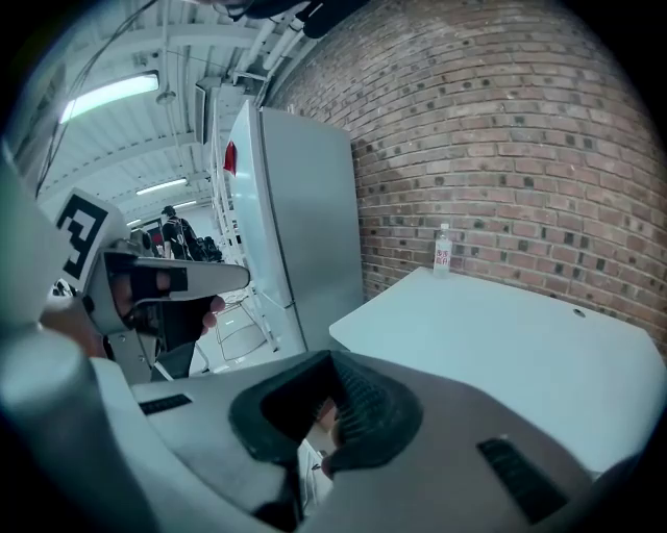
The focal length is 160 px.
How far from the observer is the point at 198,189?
3596mm

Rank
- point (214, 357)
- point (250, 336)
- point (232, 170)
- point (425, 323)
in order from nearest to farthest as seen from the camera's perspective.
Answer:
point (425, 323) → point (232, 170) → point (214, 357) → point (250, 336)

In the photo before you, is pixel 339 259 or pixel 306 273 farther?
pixel 339 259

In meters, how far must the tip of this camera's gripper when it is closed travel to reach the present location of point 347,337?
0.299

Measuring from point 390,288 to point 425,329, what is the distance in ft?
0.750

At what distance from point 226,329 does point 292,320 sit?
138.4 centimetres

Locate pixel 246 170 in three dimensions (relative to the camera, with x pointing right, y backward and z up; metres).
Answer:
(-0.326, -0.496, 0.379)

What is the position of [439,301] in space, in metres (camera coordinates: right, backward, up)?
(0.352, -0.455, -0.105)

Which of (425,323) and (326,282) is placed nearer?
(425,323)

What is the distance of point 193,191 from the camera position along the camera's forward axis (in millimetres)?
3490

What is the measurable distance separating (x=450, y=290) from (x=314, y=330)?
64.5cm

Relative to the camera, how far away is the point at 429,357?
0.282 metres

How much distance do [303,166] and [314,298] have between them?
59.0 cm

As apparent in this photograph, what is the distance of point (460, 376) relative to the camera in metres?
0.221

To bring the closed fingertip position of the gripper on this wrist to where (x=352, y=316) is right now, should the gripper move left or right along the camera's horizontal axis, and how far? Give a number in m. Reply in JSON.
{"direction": "right", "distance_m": 0.067}

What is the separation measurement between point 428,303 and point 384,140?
782mm

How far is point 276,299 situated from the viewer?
68.4cm

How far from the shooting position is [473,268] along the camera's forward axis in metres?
0.537

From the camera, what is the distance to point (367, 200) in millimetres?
844

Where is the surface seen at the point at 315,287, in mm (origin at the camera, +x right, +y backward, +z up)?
(-81, -736, -87)

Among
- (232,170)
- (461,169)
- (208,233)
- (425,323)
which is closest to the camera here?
(425,323)

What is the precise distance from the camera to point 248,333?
145.7 cm

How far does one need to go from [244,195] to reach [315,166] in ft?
1.081

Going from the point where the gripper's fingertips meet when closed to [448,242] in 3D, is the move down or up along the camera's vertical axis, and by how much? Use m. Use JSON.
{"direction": "up", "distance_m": 0.159}

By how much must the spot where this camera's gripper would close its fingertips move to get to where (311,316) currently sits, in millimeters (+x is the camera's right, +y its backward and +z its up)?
(-97, -645, -181)

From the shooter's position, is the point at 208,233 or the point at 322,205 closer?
the point at 322,205

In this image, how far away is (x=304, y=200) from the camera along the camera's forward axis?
2.007 ft
